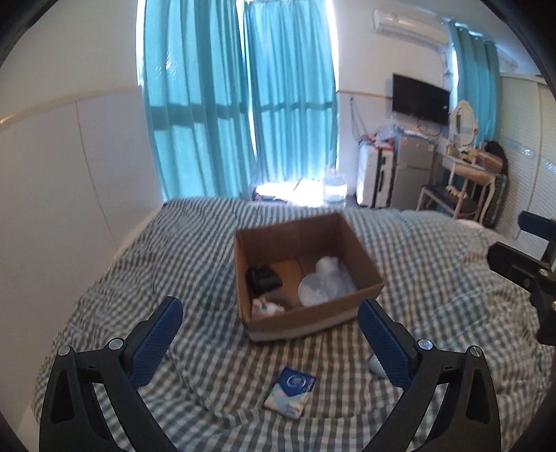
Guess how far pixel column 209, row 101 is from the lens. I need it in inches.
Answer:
47.6 inches
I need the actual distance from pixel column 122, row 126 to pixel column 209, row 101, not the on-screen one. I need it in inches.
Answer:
33.2 inches
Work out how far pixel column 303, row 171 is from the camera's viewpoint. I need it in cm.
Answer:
239.8 centimeters
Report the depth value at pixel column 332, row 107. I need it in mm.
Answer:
1909 millimeters
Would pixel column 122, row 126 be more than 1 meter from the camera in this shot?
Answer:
nope
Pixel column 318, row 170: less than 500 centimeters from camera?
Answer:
yep
